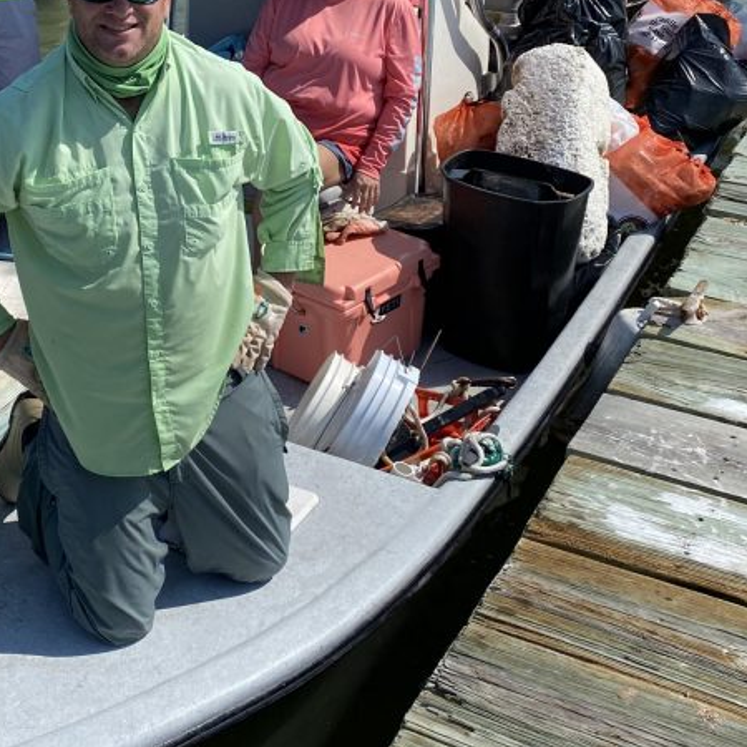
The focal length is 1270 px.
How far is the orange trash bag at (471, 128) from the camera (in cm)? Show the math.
Opposite edges: (432, 131), (498, 131)
Actual size ≈ 25.9 cm
Apparent size = 498 - 432 = 66 px
Distance from the camera = focal length · actual size / apparent size = 1270 · 25.9 / 66 = 498.4 cm
